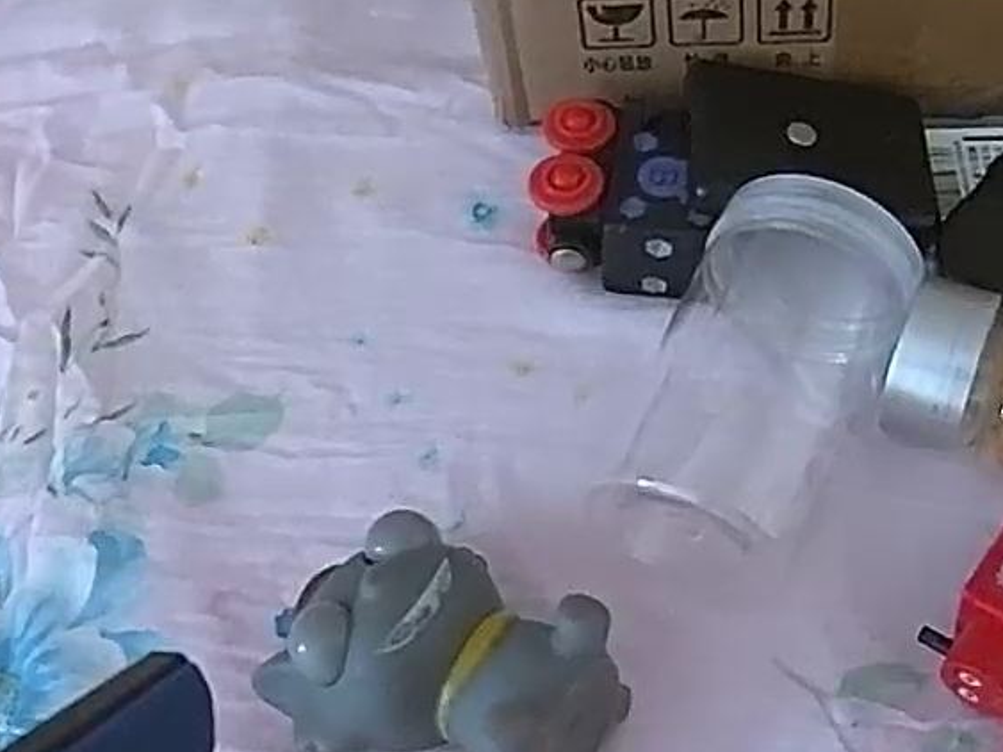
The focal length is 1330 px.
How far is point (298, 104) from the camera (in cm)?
39.5
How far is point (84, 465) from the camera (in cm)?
32.3
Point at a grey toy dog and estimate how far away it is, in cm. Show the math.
Location: (399, 654)
Edge pixels: (298, 602), (597, 748)
Apparent size = √((597 − 298)² + (748 − 602)²) = 333 px
Real size ≈ 6.9 cm
Distance = focal length × real size / apparent size = 1330 × 6.9 / 333 = 27.6 cm
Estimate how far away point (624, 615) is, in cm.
30.0
